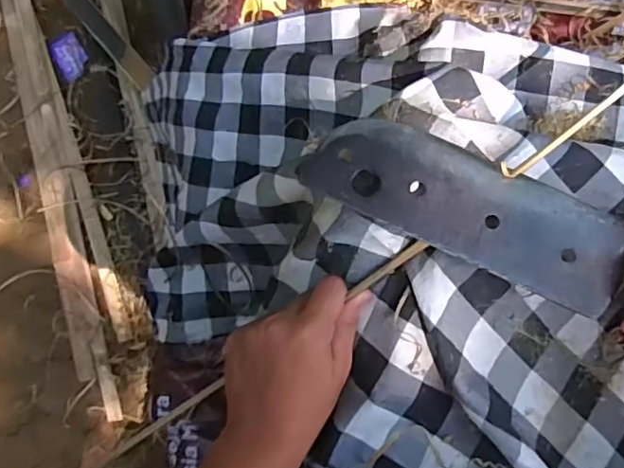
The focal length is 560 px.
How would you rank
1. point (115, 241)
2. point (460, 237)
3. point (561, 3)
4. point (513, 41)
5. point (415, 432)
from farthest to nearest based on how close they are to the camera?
point (115, 241) → point (561, 3) → point (513, 41) → point (415, 432) → point (460, 237)

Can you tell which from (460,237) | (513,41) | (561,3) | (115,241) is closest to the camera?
(460,237)

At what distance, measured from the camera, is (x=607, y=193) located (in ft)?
1.274

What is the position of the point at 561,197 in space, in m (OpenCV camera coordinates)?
(0.164, -0.024, 0.351)

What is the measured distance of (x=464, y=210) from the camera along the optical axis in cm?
35.8

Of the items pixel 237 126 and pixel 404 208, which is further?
pixel 237 126

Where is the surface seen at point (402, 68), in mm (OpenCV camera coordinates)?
(73, -132, 434)

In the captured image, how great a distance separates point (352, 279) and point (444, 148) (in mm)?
113

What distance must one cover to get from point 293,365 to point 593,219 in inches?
8.57

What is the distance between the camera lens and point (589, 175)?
15.18 inches

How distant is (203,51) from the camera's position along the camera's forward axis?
603mm

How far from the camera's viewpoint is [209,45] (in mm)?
603

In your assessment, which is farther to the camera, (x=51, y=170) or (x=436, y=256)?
(x=51, y=170)

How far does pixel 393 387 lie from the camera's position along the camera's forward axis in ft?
1.284

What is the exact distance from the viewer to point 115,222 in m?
1.132

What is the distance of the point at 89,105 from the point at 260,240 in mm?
734

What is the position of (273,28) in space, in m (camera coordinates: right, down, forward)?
(-0.039, -0.215, 0.583)

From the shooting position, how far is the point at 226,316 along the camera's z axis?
617 millimetres

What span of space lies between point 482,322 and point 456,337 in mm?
24

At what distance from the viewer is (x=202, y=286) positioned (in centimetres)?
61.4

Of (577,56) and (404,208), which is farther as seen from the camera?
(577,56)

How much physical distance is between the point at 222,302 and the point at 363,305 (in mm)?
245

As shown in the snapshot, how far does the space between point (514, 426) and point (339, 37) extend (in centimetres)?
39.1
